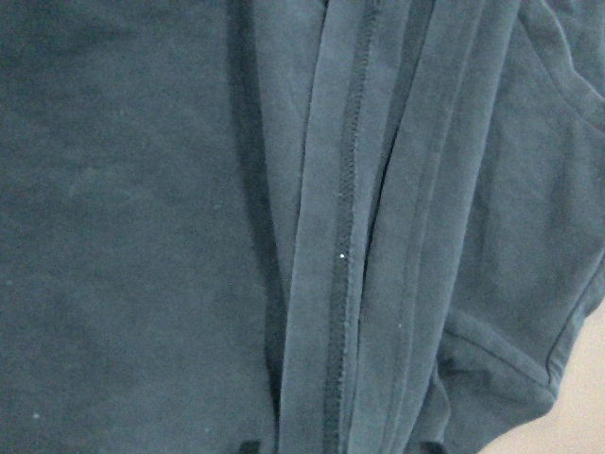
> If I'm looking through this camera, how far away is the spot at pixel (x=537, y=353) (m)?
0.201
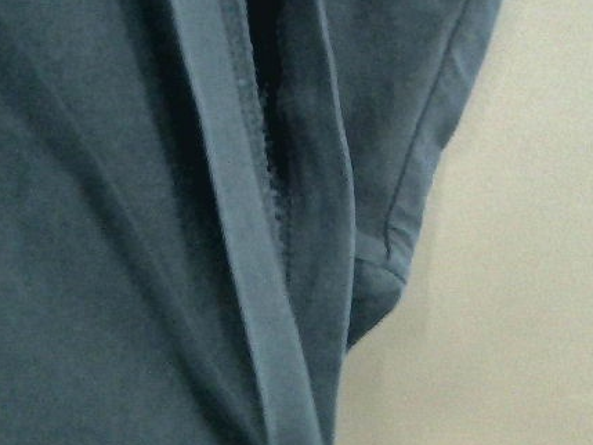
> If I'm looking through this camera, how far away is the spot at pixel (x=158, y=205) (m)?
0.152
